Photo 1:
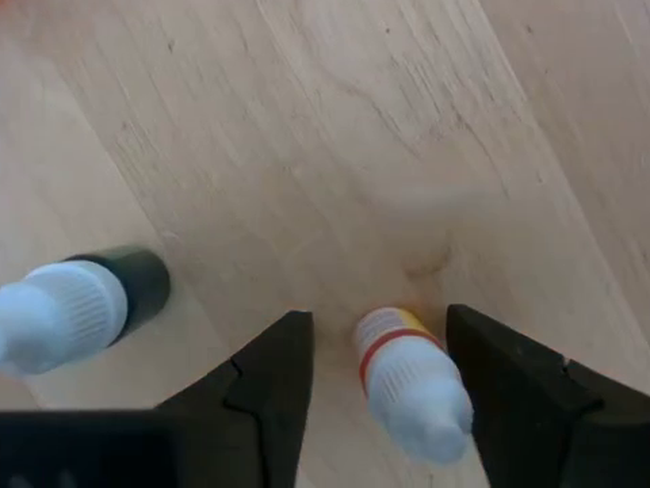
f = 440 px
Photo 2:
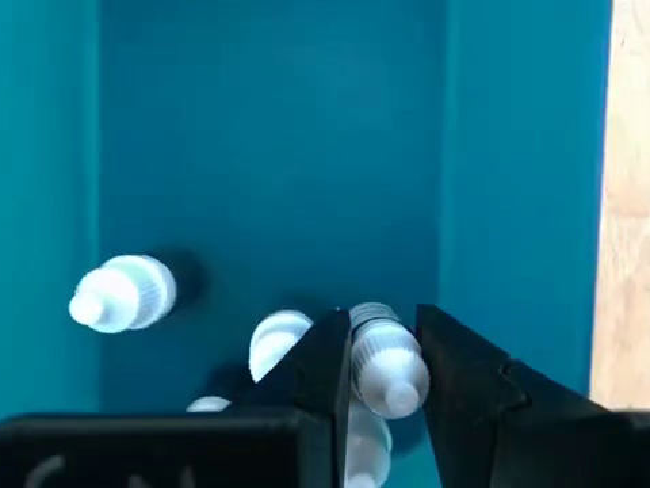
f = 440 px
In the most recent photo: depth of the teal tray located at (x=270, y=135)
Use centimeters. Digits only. 13.3
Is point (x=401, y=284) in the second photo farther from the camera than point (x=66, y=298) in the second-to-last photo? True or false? true
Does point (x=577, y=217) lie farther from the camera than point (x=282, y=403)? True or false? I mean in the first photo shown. true
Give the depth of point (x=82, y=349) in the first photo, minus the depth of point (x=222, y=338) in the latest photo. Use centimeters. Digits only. -6.0
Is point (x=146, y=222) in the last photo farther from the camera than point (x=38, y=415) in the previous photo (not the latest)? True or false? true
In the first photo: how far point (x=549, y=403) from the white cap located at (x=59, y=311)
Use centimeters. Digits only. 7.7
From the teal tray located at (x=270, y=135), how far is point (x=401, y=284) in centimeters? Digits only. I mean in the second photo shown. 6.1
